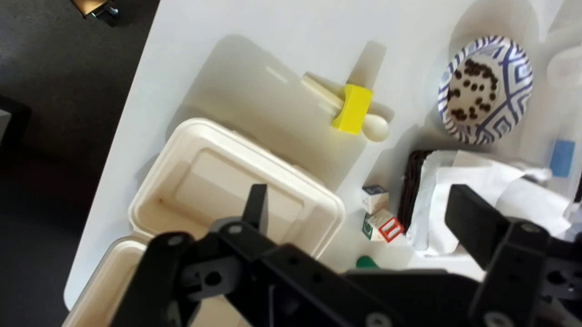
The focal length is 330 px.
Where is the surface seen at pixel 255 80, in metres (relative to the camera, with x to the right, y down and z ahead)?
(-0.048, -0.106, 0.417)

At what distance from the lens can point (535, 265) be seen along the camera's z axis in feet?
0.295

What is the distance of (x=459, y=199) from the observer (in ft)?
0.491

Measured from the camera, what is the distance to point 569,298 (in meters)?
0.114

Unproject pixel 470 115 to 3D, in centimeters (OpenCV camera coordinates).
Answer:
(26.8, -7.4, 50.4)

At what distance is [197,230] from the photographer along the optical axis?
1.417 feet

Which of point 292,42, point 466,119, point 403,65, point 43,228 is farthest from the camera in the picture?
point 43,228

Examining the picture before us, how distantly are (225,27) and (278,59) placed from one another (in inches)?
2.88

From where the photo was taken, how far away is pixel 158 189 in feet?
1.316

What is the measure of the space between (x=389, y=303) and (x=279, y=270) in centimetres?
2.9

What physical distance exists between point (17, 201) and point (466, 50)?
842 millimetres

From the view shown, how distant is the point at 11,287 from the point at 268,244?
83.7cm

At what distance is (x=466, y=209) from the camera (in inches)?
5.64

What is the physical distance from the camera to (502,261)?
0.092 metres

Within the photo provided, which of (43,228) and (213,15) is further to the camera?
(43,228)

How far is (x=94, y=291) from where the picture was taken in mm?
365

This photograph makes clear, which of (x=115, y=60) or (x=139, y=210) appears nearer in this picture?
(x=139, y=210)

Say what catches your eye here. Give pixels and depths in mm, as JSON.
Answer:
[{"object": "pale spoon", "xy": [375, 128], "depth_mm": 468}, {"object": "blue-patterned bowl", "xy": [514, 86], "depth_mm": 490}, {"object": "yellow block", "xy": [353, 109], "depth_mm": 425}]
